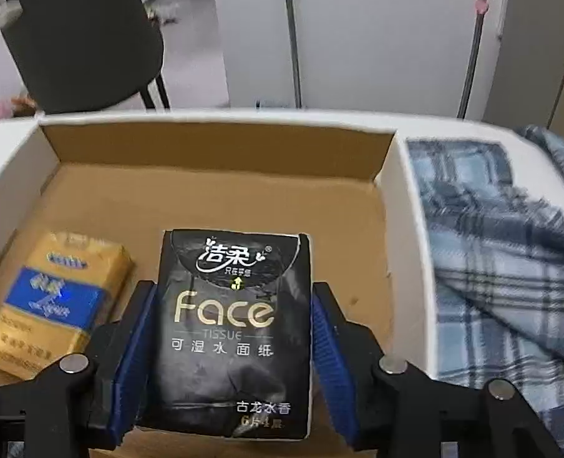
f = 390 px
From where this photo was taken, how far away is the blue plaid shirt at x=542, y=275, in inches? Round it. 6 in or so.
i need the depth for the spot at pixel x=45, y=188
In inches, please. Round it. 9 in.
Tell me the distance from the camera to the spot at pixel x=459, y=60. In inches, please. Round it. About 43 in from the camera.
How far back from the lens is the spot at pixel x=111, y=14, in inches? Round it. Depth: 30 in.
